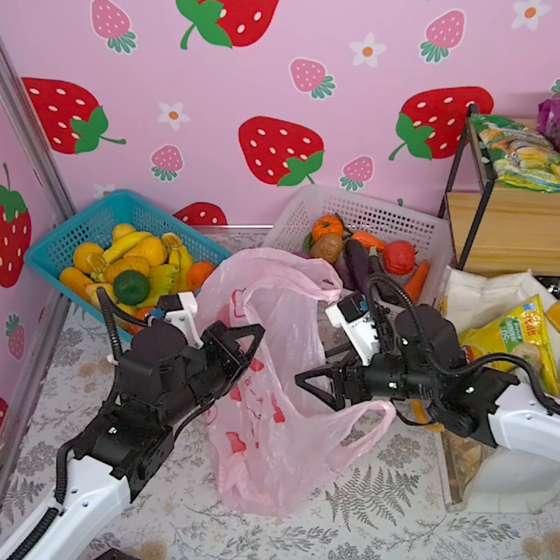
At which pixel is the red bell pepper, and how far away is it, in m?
(399, 257), 1.109 m
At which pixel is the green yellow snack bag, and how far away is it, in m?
(522, 159), 0.799 m
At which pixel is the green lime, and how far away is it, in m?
(132, 288), 1.011 m
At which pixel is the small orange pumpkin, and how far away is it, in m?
(326, 225), 1.186 m
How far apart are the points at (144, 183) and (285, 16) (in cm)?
48.1
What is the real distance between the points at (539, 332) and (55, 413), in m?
0.836
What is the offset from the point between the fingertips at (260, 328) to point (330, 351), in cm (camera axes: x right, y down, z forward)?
9.9, 3.3, 0.8
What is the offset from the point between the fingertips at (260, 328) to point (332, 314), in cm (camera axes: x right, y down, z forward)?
9.9, -2.3, -5.1
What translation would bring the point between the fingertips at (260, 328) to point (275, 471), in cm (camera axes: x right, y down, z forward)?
2.0, 20.9, 1.7
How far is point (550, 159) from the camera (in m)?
0.819
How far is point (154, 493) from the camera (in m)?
0.868
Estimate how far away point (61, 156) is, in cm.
112.5
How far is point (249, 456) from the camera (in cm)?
85.7
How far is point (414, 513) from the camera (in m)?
0.846
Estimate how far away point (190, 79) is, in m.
0.994
